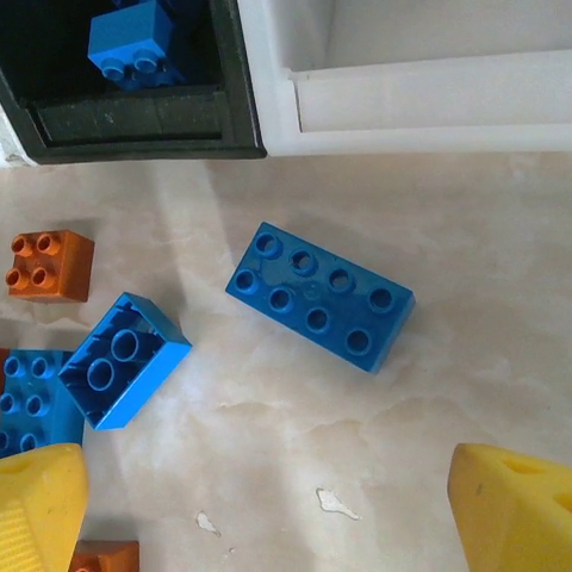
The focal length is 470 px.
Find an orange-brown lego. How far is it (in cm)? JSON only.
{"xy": [49, 271], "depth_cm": 21.3}
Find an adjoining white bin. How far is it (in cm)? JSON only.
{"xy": [359, 76], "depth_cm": 15.4}
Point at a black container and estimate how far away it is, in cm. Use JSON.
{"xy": [68, 116], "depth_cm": 20.4}
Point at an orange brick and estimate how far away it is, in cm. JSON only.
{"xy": [94, 554], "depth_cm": 17.8}
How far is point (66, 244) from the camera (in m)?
0.217
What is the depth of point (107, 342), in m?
0.200
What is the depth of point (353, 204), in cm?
19.2
